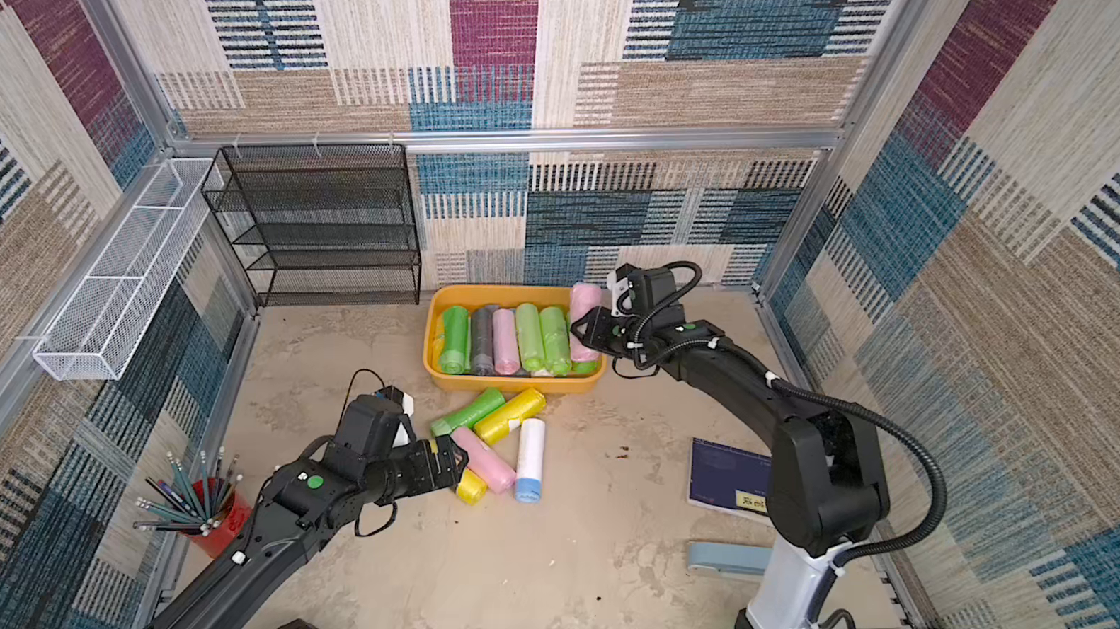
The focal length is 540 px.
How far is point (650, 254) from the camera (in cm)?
120.1
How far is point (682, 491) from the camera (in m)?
0.928
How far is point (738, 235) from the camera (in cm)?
116.0
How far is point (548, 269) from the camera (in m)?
1.225
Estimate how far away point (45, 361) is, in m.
0.636
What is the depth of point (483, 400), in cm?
101.4
